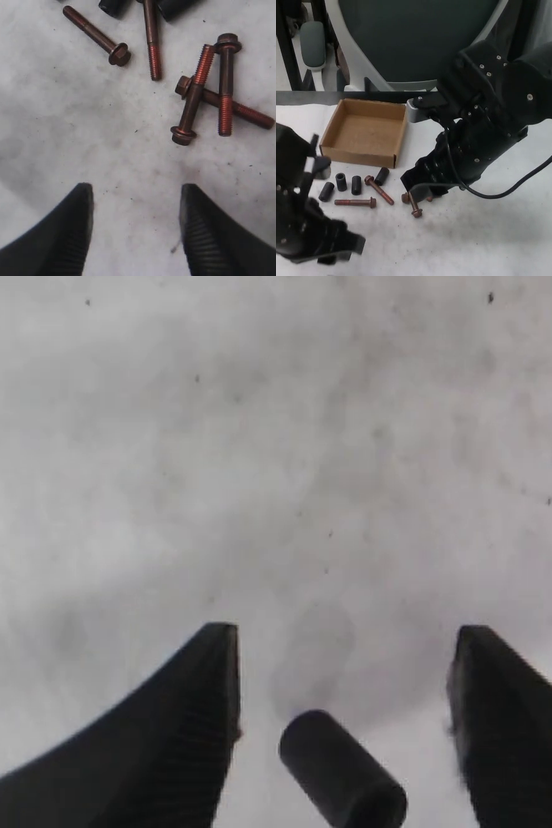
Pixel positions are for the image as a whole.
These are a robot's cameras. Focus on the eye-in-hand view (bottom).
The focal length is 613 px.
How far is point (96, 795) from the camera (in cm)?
6.3
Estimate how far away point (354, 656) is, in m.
0.18
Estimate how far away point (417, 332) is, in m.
0.18
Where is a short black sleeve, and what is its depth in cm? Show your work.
Position in the image: (341, 786)
Endpoints: (315, 805), (368, 752)
Apparent size = √((368 - 315)² + (805 - 752)²) = 75 px
Real size ≈ 1.8 cm
Distance = focal length × real size / apparent size = 613 × 1.8 / 75 = 14.7 cm
